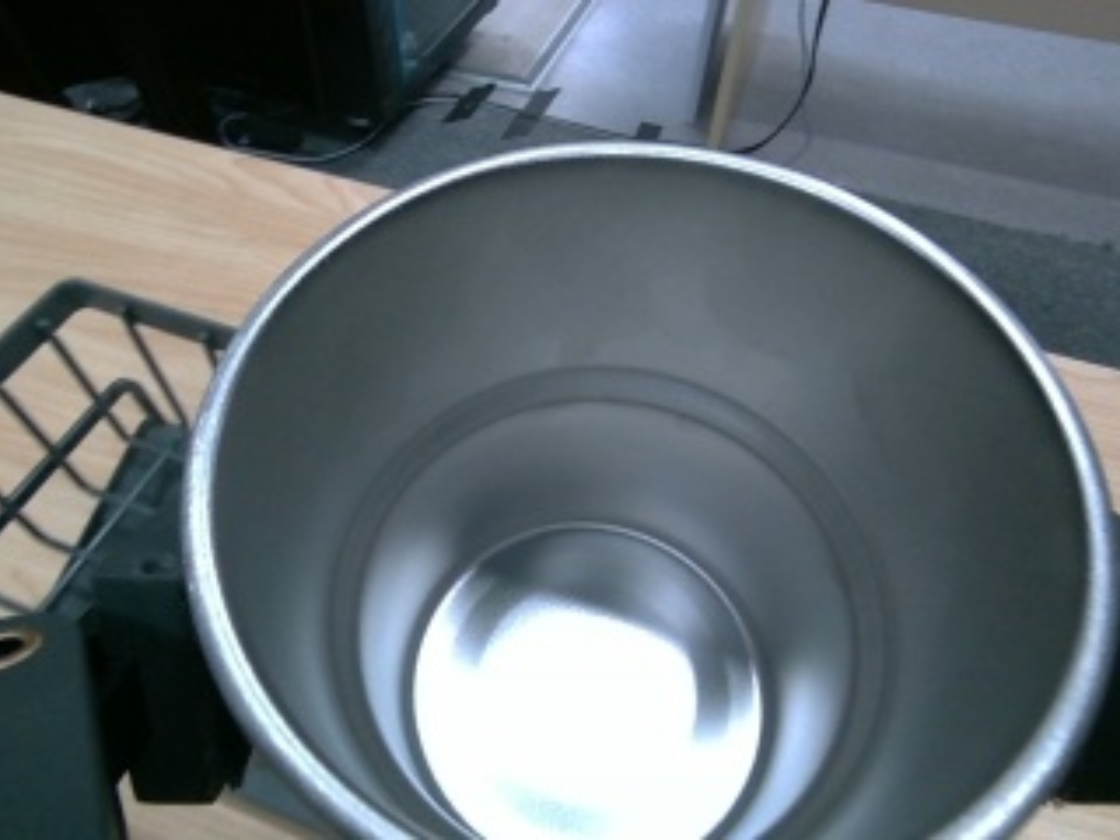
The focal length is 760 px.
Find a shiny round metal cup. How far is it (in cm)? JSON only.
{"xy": [652, 575], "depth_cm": 11.6}
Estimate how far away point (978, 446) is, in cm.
6.7
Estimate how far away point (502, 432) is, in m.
0.099
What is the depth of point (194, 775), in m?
0.069
